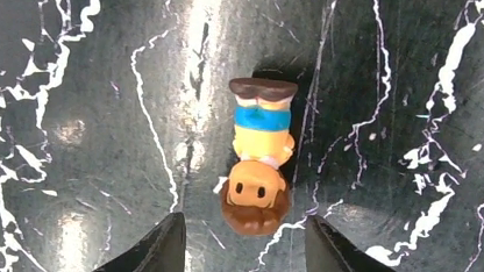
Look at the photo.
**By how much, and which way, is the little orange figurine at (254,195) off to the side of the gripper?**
Approximately 0.003 metres right.

